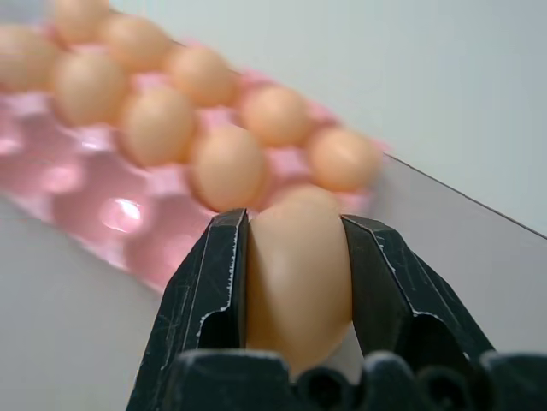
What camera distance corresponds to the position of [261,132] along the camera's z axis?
182 millimetres

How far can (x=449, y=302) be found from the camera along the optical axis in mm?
65

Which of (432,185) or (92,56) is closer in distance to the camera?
(92,56)

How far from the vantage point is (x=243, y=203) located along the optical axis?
0.170 m

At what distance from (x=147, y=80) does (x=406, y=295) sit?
0.184m

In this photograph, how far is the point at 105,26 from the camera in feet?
0.705

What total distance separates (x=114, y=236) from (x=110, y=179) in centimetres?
4.0

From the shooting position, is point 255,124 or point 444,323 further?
point 255,124

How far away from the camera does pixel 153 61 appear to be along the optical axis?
0.201 metres

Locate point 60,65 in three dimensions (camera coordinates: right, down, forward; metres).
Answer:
(-0.124, -0.080, 0.198)

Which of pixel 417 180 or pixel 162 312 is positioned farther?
pixel 417 180

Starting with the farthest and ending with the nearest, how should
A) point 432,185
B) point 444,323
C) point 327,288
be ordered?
point 432,185
point 327,288
point 444,323

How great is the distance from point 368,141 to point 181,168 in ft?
0.330

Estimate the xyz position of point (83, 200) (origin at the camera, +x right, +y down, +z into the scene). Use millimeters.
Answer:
(-96, -1, 174)

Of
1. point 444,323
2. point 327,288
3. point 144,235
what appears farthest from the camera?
point 144,235

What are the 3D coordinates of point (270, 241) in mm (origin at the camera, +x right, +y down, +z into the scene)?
(0, 10, 88)

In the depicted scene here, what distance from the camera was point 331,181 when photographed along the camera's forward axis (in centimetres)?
18.1

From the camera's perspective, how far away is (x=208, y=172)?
0.166 meters

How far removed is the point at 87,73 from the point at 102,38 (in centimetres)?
5.1

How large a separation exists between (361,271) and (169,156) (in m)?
0.126

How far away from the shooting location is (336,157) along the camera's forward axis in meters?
0.181

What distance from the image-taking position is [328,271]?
8.6cm

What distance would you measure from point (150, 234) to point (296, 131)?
0.307ft
